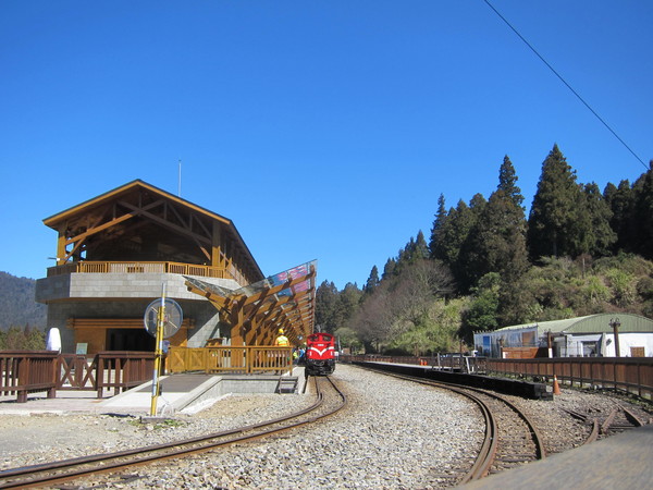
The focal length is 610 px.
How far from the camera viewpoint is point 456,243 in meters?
76.4

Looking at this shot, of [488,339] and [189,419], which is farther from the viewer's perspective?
[488,339]

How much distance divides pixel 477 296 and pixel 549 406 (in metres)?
48.4

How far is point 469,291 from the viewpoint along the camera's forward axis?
69.4 meters

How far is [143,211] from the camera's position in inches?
1267

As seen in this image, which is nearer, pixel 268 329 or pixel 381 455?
pixel 381 455

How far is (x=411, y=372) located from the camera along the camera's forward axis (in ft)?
119

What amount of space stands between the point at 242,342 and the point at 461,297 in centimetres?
4703

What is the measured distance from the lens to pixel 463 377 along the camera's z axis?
26.2 metres

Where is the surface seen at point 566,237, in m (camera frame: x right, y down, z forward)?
(24.25, -0.71, 61.66)

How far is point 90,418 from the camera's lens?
40.0 feet

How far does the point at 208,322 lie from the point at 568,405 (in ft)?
64.2

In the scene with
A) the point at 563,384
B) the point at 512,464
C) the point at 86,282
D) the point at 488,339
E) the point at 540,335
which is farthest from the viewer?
the point at 488,339

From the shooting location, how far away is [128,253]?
3553 cm

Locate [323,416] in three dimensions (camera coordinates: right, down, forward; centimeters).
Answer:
(-6, 364, 1295)

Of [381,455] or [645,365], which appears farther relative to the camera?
[645,365]

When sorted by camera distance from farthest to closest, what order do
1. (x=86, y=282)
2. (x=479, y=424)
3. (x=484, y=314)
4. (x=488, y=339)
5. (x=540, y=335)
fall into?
1. (x=484, y=314)
2. (x=488, y=339)
3. (x=540, y=335)
4. (x=86, y=282)
5. (x=479, y=424)

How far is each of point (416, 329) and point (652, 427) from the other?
58831 mm

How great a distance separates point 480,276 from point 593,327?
32.4 metres

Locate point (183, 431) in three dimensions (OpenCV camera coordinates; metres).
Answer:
(-2.55, 3.33, 10.88)

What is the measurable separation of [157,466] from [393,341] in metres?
63.8

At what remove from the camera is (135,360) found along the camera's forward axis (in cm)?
1812

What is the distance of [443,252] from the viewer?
7856 centimetres
